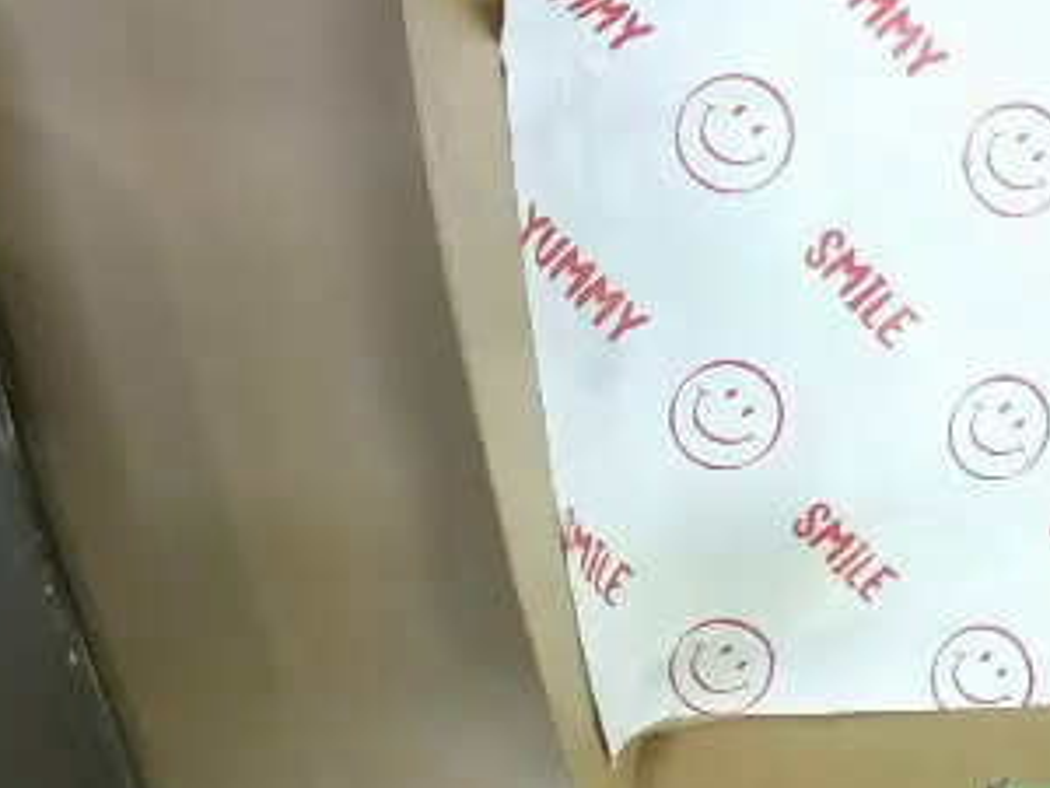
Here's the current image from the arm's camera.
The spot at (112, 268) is 0 in above the table.
